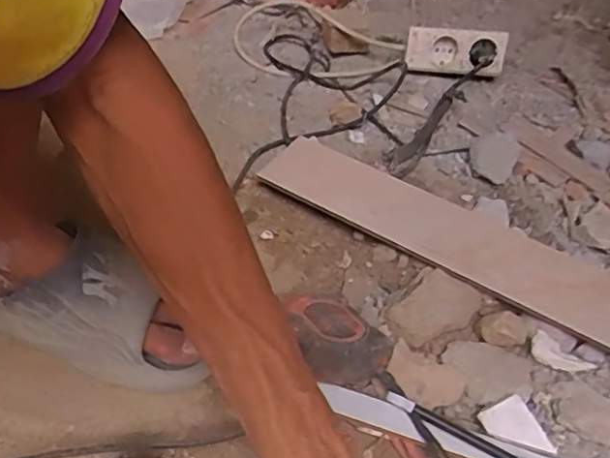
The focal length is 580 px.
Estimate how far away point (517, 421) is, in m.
0.476
